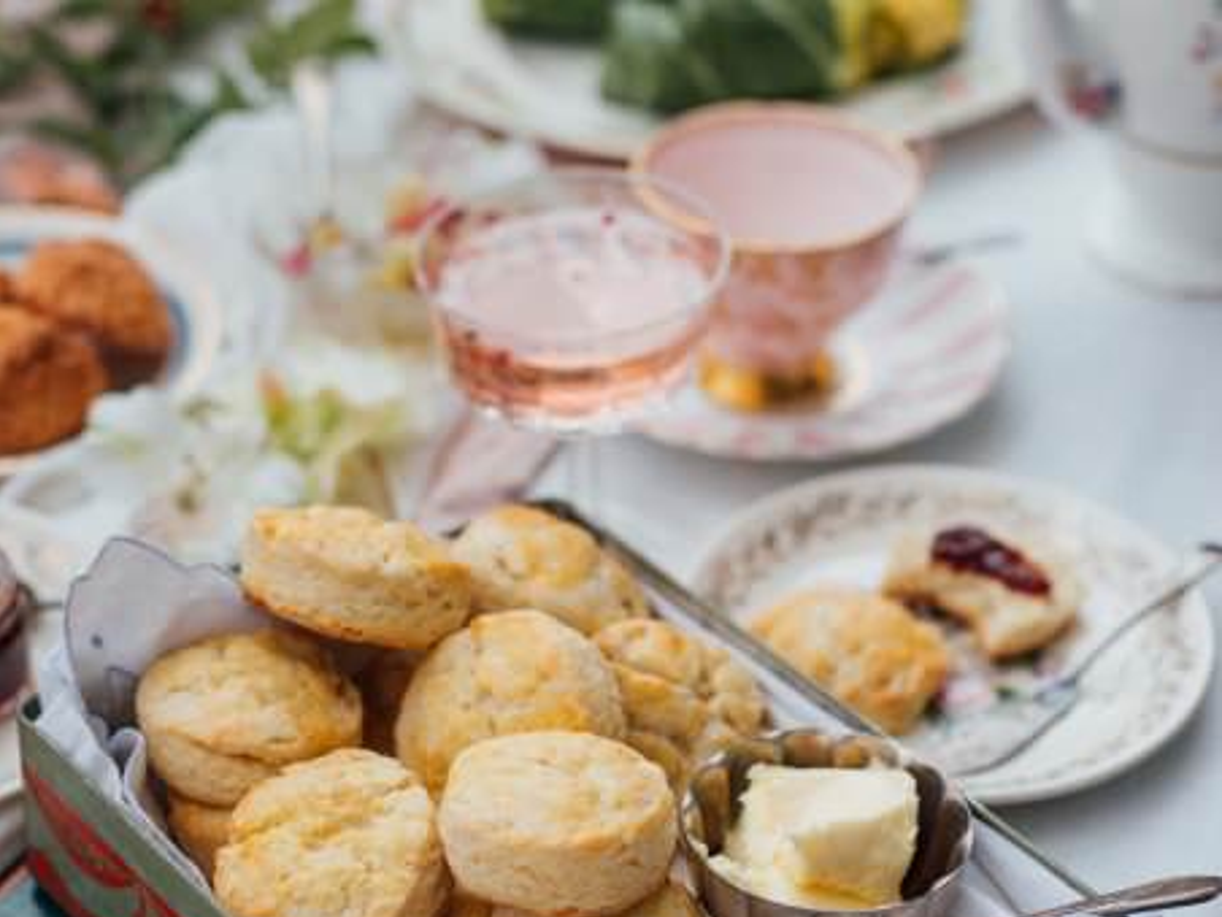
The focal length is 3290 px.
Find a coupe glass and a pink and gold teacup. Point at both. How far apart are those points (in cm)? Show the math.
Coupe glass: pixel (571, 298), depth ≈ 107.0 cm
Pink and gold teacup: pixel (788, 233), depth ≈ 117.3 cm
Gap across the image ≈ 8.8 cm
Depth gap = 117.3 - 107.0 = 10.3 cm
Distance = sqrt(gap across the image^2 + depth gap^2) = sqrt(8.8^2 + 10.3^2) = 13.5 cm
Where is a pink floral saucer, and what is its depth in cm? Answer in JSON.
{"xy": [877, 374], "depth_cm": 116.2}
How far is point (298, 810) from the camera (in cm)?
89.2
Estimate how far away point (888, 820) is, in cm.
88.8
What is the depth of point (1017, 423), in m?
1.149
